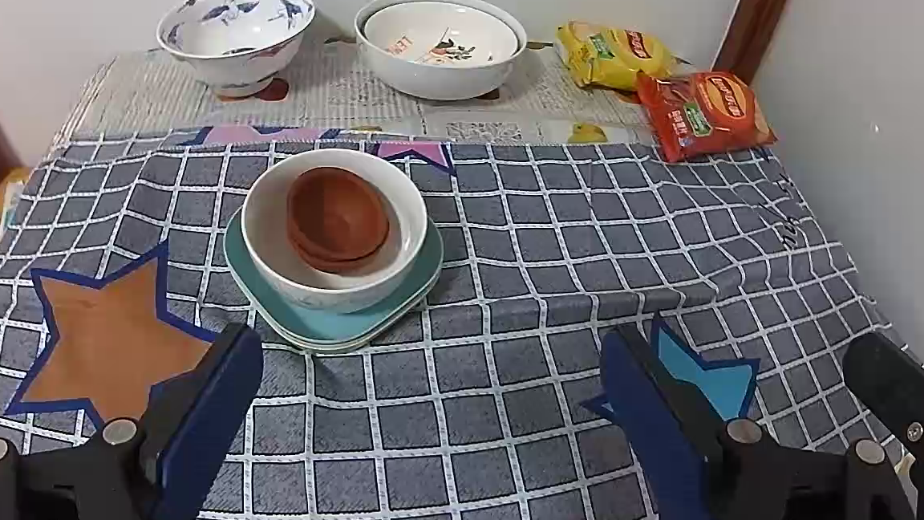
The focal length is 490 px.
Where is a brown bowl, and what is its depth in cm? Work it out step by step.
Pixel: (339, 225)
Endpoints: (286, 219), (387, 219)
Size in pixels = 387 − 286 = 101 px
Real size ≈ 7.0 cm
Distance from the camera = focal length × real size / size in pixels = 490 × 7.0 / 101 = 34.0 cm
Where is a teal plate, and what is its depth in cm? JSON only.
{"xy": [312, 330], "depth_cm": 30.7}
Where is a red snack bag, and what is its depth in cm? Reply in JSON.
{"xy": [700, 113], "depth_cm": 50.8}
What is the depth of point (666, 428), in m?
0.079
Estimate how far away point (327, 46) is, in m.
0.610
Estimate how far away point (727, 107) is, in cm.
51.9
